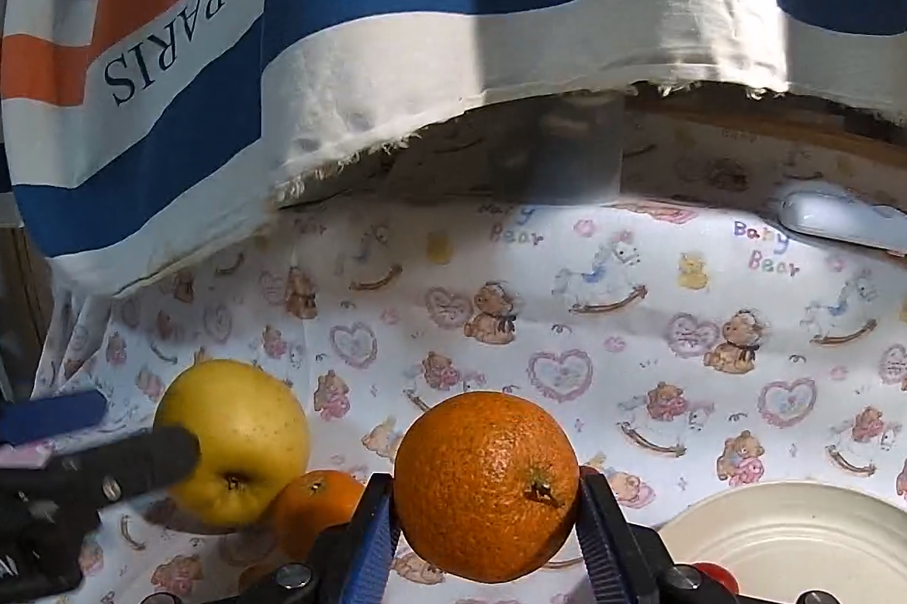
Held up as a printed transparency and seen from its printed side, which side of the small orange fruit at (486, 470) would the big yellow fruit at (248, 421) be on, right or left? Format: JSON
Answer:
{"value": "left"}
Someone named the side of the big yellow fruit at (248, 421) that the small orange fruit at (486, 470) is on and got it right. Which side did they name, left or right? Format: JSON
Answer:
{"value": "right"}
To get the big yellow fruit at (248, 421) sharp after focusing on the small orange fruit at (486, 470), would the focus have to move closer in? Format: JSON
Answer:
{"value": "no"}
